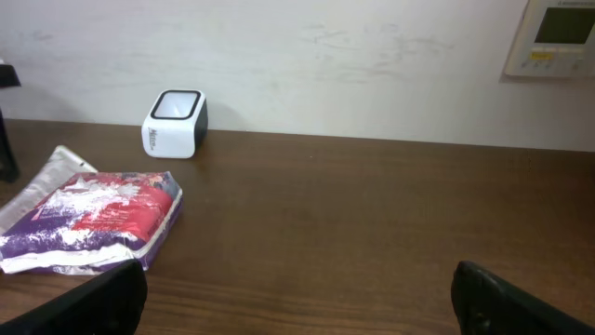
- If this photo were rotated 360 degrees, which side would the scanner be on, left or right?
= left
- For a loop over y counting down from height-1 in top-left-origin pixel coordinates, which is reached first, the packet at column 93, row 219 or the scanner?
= the packet
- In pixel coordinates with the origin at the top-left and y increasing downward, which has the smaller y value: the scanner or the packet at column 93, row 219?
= the scanner
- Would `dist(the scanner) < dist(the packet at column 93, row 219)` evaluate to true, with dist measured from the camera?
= no
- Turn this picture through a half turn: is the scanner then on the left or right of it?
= right
